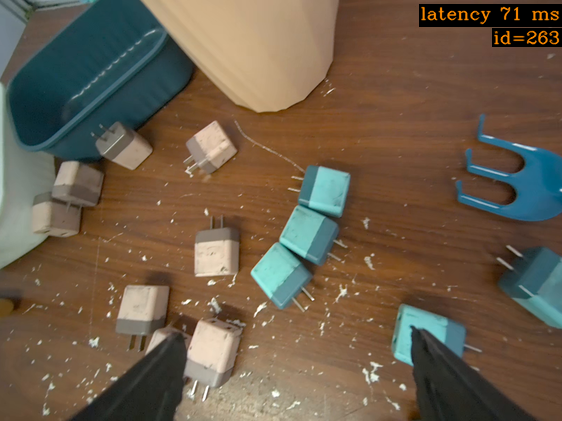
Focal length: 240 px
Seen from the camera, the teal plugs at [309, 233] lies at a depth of 226 mm.
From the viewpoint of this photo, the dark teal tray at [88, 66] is 393 mm away.
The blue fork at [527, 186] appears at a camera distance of 209 mm.
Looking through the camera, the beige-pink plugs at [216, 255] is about 245 mm away.
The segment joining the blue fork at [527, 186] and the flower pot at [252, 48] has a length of 274 mm.
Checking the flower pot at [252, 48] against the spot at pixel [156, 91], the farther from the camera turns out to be the spot at pixel [156, 91].
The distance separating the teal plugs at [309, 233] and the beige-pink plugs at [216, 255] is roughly 99 mm.
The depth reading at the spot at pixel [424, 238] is 225 mm.
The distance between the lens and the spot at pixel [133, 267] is 298 mm.
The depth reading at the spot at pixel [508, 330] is 191 mm.
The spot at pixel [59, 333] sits 300 mm from the camera.
